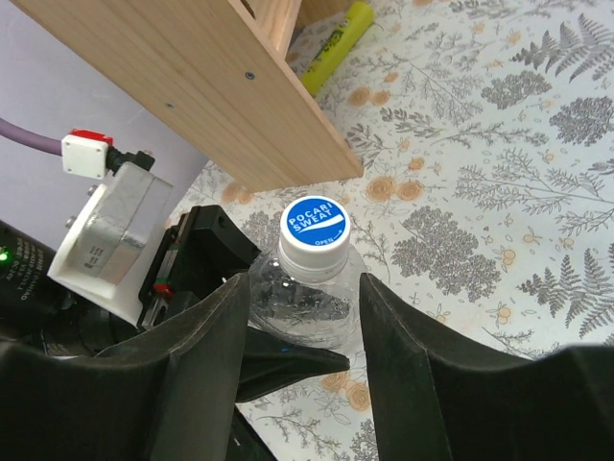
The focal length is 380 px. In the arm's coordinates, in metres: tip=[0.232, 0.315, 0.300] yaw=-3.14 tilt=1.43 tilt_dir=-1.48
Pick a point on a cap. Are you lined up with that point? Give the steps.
Cap: at (314, 235)
Where the gripper would land if it went straight down: (460, 383)
Gap right in the picture ≈ 0.008 m (as if seen from straight overhead; perspective puts the point's pixel left of the landing spot)
Gap up in the picture ≈ 0.017 m
Picture right, in the arm's axes = (cos(yaw), sin(yaw)) = (cos(-3.14), sin(-3.14)) = (-1.000, -0.002)
Picture up, in the arm's axes = (-sin(yaw), cos(yaw)) = (0.002, -1.000)
Move = gap right × picture right + gap up × picture up = 0.008 × (-1.000, -0.002) + 0.017 × (0.002, -1.000) = (-0.008, -0.017) m
New position = tip + move = (0.232, 0.315) + (-0.008, -0.017) = (0.224, 0.298) m
Length of the move = √((-0.008)² + (-0.017)²) = 0.019 m
Lined up (within 0.02 m)? 0.019 < 0.02, so yes
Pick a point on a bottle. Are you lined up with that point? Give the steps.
Bottle: at (303, 279)
Where the gripper would land if it went straight down: (460, 383)
Gap right in the picture ≈ -0.009 m
Gap up in the picture ≈ 0.009 m
Picture right, in the arm's axes = (cos(yaw), sin(yaw)) = (cos(-3.14), sin(-3.14)) = (-1.000, -0.002)
Picture up, in the arm's axes = (-sin(yaw), cos(yaw)) = (0.002, -1.000)
Move = gap right × picture right + gap up × picture up = -0.009 × (-1.000, -0.002) + 0.009 × (0.002, -1.000) = (0.009, -0.009) m
New position = tip + move = (0.232, 0.315) + (0.009, -0.009) = (0.241, 0.306) m
Length of the move = √(0.009² + (-0.009)²) = 0.013 m
Lined up (within 0.02 m)? 0.013 < 0.02, so yes
